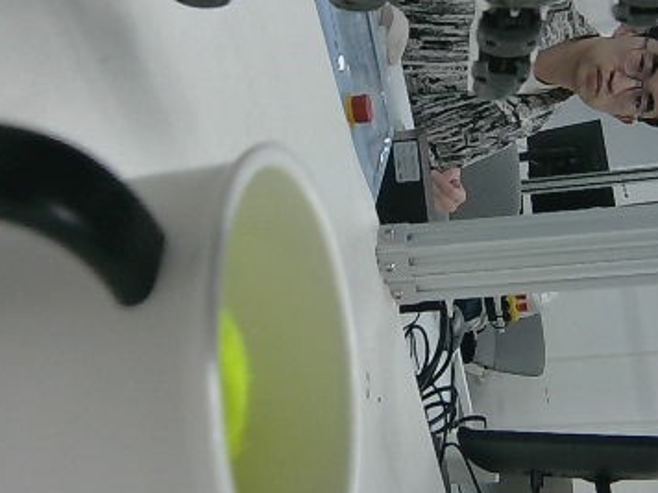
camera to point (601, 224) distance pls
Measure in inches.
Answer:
31.5 in
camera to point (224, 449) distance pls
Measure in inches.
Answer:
6.2 in
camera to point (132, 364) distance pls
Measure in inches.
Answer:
6.2 in
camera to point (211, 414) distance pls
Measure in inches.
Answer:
6.1 in
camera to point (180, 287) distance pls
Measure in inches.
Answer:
6.3 in
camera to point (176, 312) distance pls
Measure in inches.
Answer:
6.2 in
